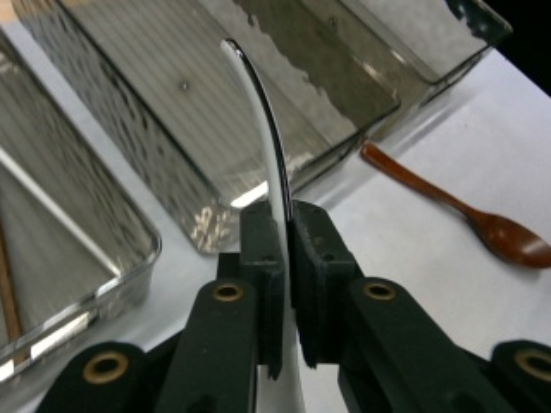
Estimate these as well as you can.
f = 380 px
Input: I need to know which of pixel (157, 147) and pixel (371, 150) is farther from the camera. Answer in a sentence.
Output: Of pixel (157, 147) and pixel (371, 150), the one farther from the camera is pixel (371, 150).
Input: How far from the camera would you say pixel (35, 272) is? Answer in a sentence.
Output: Pixel (35, 272) has a depth from the camera of 0.202 meters.
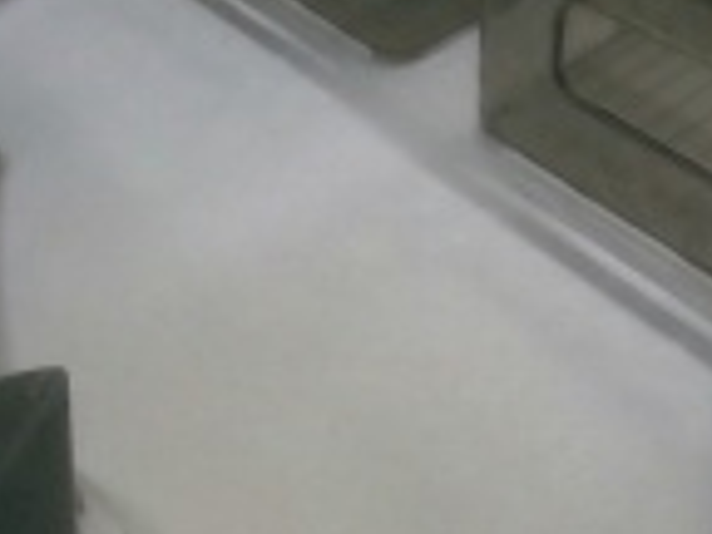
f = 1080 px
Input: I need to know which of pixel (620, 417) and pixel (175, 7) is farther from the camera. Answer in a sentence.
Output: Of pixel (620, 417) and pixel (175, 7), the one farther from the camera is pixel (175, 7).
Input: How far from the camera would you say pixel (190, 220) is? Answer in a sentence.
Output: Pixel (190, 220) has a depth from the camera of 0.321 meters.
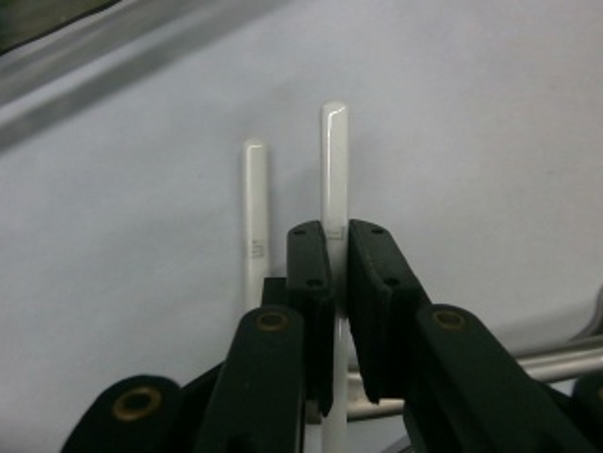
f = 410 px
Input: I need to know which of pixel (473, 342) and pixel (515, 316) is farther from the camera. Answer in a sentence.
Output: Of pixel (473, 342) and pixel (515, 316), the one farther from the camera is pixel (515, 316).
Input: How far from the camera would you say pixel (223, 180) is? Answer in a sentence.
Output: Pixel (223, 180) has a depth from the camera of 0.127 meters.
